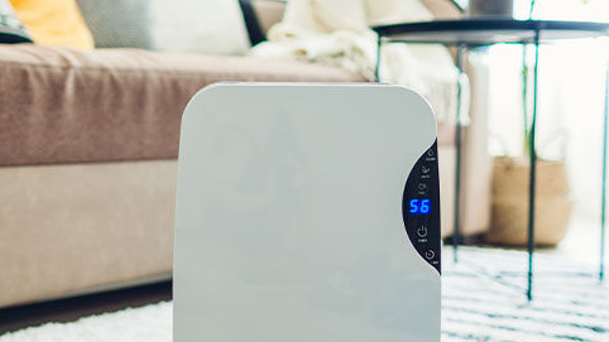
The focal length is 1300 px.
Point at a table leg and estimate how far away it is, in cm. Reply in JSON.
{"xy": [532, 178], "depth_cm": 252.0}
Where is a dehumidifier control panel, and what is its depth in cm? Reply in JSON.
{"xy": [423, 207], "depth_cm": 157.6}
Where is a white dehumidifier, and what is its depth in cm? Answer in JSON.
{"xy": [306, 284], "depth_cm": 158.0}
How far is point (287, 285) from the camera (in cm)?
158.1
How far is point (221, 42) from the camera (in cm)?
332.4
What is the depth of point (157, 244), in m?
2.539
